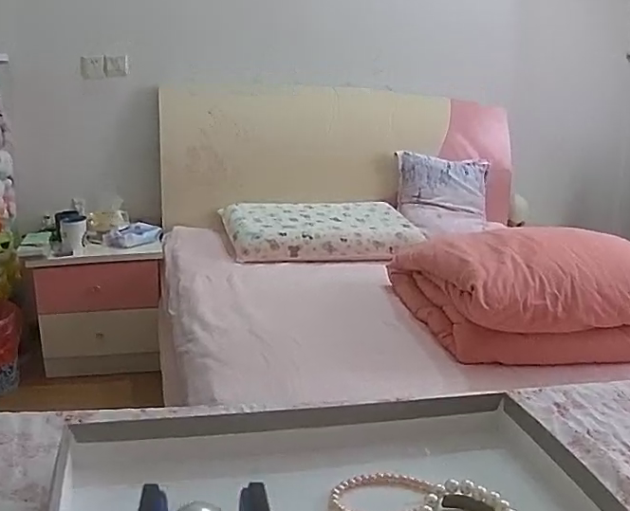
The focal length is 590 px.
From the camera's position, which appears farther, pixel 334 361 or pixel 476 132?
pixel 476 132

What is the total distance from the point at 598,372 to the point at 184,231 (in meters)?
1.485

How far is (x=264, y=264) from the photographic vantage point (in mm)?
1832

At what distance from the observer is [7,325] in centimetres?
172.9

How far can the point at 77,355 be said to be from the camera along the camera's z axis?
1.908 m

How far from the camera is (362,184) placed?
2.345 m

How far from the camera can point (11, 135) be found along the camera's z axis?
6.533 ft

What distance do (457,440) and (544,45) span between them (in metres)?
2.617

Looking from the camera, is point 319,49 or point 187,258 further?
point 319,49

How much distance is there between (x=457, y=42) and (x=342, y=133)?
717mm

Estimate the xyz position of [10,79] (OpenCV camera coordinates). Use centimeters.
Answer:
(-110.4, -71.9, 193.5)

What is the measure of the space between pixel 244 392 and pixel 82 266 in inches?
40.12

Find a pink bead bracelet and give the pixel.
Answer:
[373, 501]

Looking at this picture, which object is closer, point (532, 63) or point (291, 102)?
point (291, 102)

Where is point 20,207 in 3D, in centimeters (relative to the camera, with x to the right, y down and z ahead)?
(-112.4, -22.2, 206.0)

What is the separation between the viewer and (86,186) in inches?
83.65

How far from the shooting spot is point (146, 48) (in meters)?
2.068

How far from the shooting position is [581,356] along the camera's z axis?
1.292 meters
